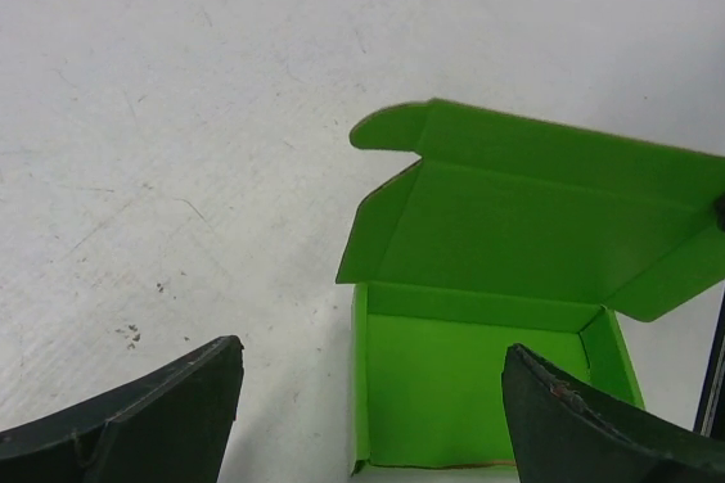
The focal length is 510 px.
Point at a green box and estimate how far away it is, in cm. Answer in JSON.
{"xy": [525, 230], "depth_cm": 18.9}
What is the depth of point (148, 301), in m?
0.230
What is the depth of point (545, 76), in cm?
38.1
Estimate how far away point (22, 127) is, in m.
0.251
